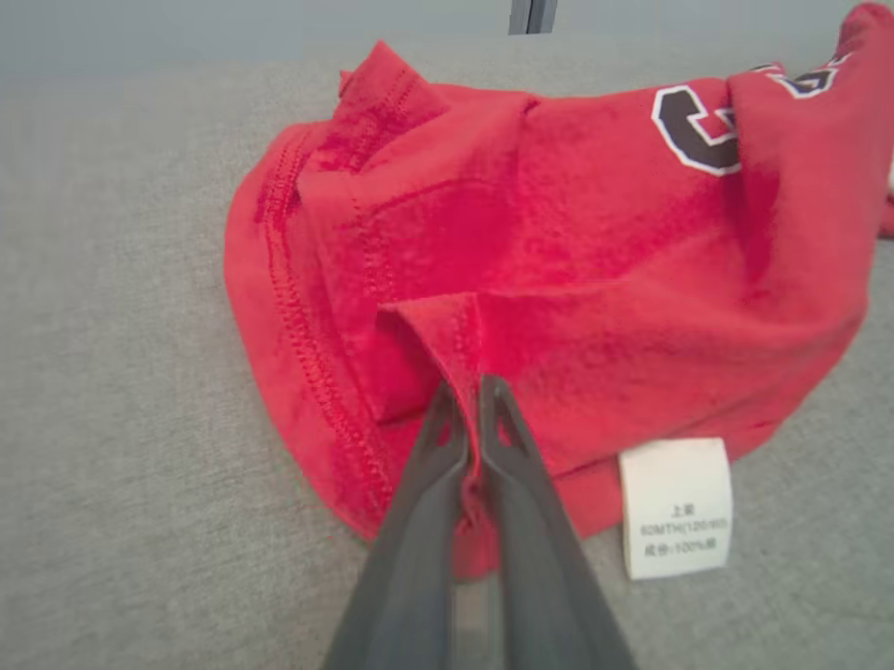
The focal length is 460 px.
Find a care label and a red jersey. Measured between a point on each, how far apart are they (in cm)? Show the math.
Care label: pixel (677, 507), depth: about 10.9 cm
Red jersey: pixel (612, 232), depth: about 15.3 cm
Offset in the image plane: about 7.8 cm
Depth offset = 15.3 - 10.9 = 4.4 cm
Straight-line distance = sqrt(offset in the image plane^2 + depth offset^2) = sqrt(7.8^2 + 4.4^2) = 9.0 cm
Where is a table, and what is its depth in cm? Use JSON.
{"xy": [25, 371], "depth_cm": 12.0}
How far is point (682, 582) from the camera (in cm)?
10.9
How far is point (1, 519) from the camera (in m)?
0.099
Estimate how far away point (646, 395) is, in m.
0.110
